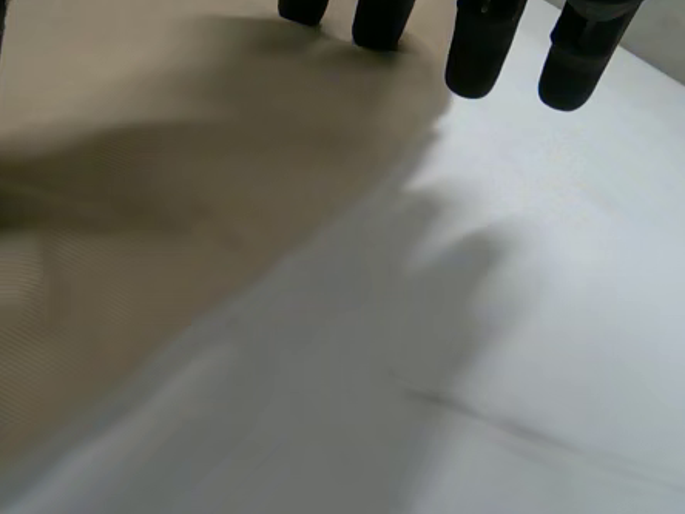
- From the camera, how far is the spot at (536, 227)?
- 391 millimeters.
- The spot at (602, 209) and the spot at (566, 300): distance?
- Estimated: 89 millimeters.
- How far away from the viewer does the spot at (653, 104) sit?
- Its depth is about 508 millimeters.
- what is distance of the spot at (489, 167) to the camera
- I'd say 414 millimeters.
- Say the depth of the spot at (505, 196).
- 401 millimeters, roughly.
